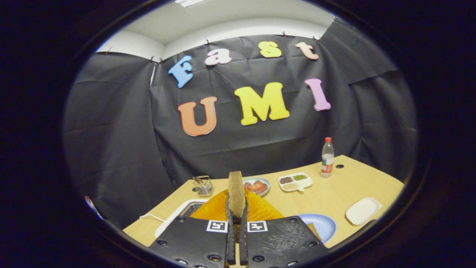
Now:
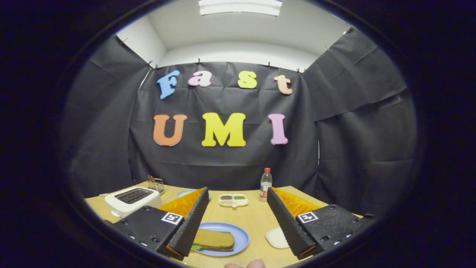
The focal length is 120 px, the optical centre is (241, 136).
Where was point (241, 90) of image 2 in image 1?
[267, 59]
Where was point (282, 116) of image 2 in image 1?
[319, 80]
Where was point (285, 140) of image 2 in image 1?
[328, 105]
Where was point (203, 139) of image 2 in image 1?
[242, 117]
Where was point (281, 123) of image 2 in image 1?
[319, 87]
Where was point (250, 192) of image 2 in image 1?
[308, 168]
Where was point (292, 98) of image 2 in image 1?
[321, 63]
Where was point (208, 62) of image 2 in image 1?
[219, 41]
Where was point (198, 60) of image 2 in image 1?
[207, 41]
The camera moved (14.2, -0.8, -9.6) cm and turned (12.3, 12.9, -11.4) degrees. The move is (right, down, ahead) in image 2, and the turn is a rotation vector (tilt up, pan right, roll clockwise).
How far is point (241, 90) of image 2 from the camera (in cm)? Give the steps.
In image 1: (267, 59)
Lens distortion: too large to triangulate
Estimated depth ≈ 105.3 cm
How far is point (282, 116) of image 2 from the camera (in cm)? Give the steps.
In image 1: (319, 80)
Lens distortion: too large to triangulate
Estimated depth ≈ 103.8 cm
